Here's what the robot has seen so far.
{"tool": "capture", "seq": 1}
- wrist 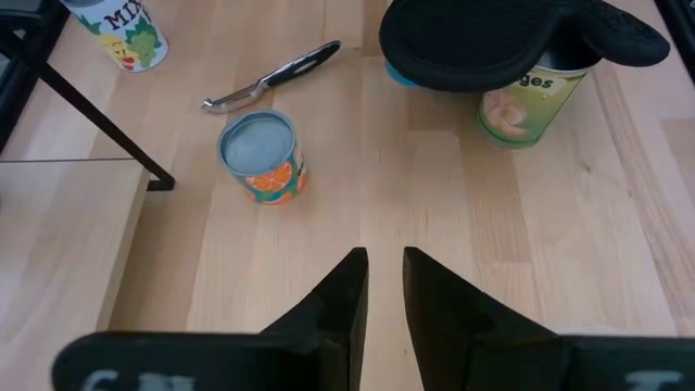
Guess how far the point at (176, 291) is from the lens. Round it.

0.29m

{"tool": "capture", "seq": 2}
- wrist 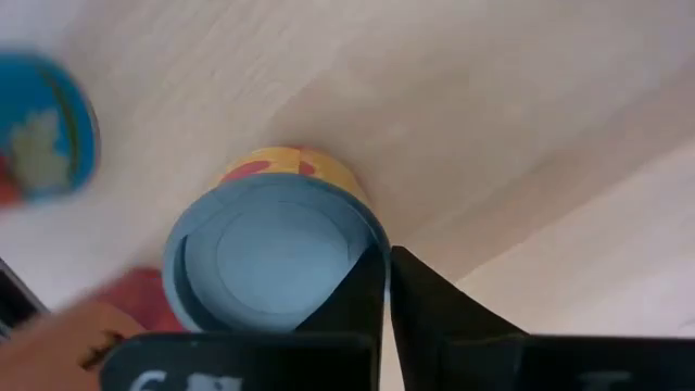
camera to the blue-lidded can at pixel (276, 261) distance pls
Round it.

0.12m

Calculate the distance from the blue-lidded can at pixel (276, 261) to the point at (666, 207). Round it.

0.16m

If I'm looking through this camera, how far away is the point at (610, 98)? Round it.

0.11m

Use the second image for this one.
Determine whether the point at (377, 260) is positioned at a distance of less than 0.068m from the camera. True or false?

false

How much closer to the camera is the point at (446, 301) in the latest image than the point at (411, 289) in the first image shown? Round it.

0.02m

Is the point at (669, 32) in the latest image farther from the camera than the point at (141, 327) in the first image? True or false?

false

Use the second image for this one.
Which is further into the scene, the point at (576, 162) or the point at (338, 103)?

the point at (576, 162)

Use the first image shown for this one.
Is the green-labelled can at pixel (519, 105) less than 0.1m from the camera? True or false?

false

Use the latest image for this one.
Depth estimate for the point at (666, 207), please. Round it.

0.15m

